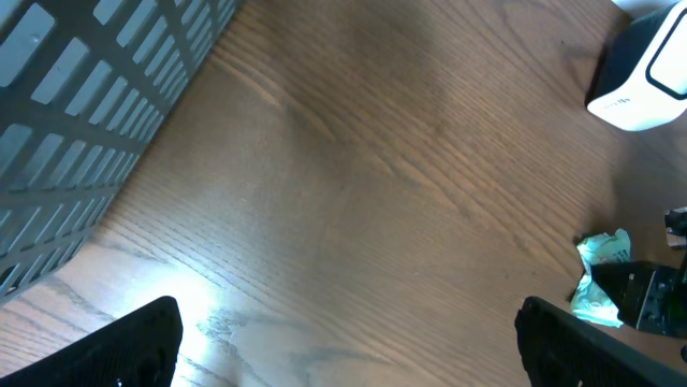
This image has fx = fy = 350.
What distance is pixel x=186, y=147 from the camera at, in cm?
33.2

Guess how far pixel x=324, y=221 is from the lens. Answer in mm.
363

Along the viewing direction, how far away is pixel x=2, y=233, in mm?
159

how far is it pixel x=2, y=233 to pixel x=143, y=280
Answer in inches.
7.0

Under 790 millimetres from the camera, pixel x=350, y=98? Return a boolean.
True

